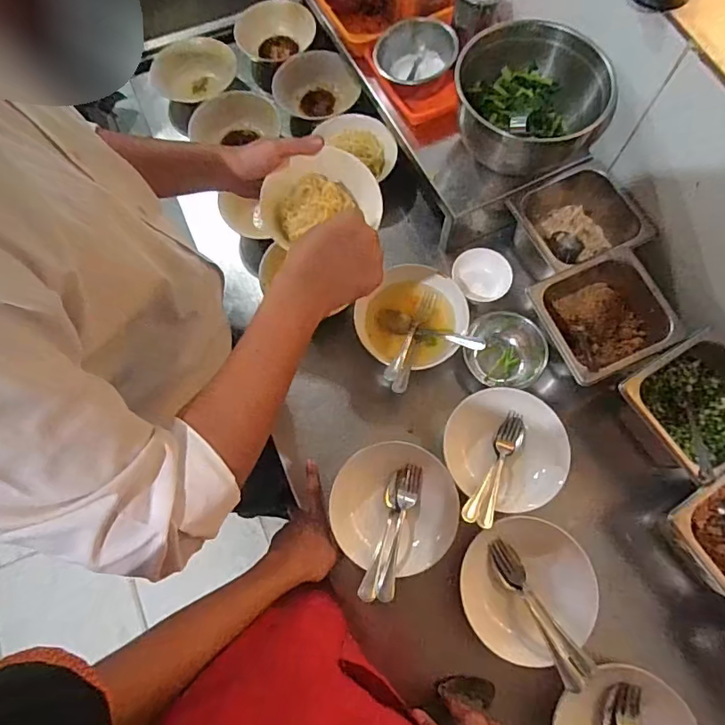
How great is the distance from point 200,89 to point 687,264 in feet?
3.033

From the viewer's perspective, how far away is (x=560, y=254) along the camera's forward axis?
31.70 inches

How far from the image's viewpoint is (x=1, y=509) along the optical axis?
0.309 metres

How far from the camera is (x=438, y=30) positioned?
2.535 ft

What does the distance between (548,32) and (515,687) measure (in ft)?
2.876

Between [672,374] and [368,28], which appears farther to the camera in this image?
[368,28]

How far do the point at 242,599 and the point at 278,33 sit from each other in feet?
3.331

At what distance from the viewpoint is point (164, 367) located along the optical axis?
0.551 metres

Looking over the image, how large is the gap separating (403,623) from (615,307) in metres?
0.563

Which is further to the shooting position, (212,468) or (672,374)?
(672,374)

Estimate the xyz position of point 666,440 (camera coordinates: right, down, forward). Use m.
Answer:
(0.396, 0.102, 0.652)

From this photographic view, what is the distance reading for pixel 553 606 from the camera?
2.105ft

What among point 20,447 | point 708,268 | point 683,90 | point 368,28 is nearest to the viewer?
point 20,447

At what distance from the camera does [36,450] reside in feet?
1.018

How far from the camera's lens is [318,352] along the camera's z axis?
31.56 inches

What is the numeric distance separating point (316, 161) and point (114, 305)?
358 mm

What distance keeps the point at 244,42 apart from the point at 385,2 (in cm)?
28.8

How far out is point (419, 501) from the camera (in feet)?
2.320

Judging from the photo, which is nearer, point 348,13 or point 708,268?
point 708,268

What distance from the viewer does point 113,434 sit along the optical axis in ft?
1.158

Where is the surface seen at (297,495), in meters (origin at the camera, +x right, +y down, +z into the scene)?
(-0.097, 0.198, 0.744)

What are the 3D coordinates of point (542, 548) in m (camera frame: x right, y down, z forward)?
(0.241, 0.248, 0.668)

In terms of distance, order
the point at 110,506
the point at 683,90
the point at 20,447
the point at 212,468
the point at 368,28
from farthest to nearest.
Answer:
the point at 368,28 → the point at 683,90 → the point at 212,468 → the point at 110,506 → the point at 20,447
